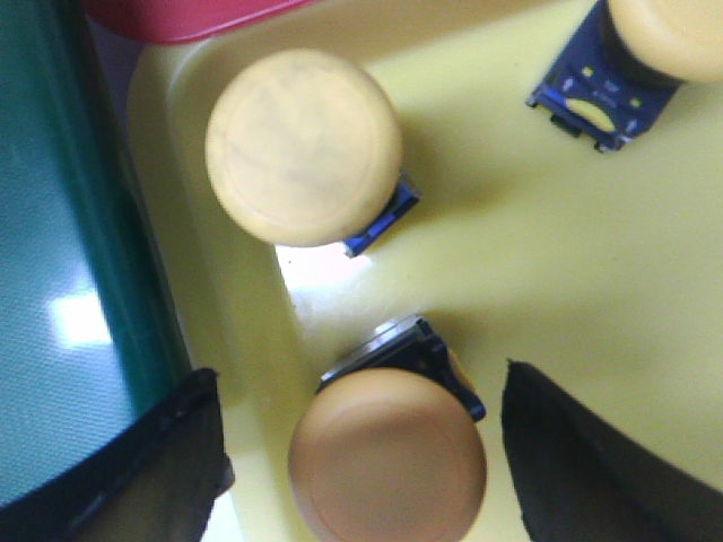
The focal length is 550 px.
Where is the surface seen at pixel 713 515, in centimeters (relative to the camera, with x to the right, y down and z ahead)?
(4.0, 2.9, 6.4)

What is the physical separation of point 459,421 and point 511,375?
15 mm

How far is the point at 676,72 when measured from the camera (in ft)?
0.337

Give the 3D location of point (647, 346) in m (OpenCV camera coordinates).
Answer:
(0.090, 0.027, 0.174)

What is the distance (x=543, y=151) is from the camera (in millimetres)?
176

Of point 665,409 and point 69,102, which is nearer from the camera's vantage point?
point 69,102

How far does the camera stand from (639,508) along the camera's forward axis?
6.5 centimetres

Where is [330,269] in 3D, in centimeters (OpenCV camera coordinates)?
(-0.9, 0.4, 18.3)

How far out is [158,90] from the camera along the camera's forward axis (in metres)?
0.157

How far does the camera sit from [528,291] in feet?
0.582

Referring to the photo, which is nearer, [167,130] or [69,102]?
[69,102]

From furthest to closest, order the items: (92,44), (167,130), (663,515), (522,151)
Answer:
(522,151)
(167,130)
(92,44)
(663,515)

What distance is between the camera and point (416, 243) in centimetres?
18.0

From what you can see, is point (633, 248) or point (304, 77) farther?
point (633, 248)

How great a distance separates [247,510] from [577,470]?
10.7cm

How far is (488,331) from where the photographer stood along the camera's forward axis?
179mm

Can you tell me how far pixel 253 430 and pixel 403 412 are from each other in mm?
68

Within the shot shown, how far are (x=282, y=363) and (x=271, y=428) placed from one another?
22 millimetres

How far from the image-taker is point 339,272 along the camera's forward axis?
182 mm

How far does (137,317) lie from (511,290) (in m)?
0.112

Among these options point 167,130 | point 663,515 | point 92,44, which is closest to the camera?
point 663,515

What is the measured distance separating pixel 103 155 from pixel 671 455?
0.182 meters

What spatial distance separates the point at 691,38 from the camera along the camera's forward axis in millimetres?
99
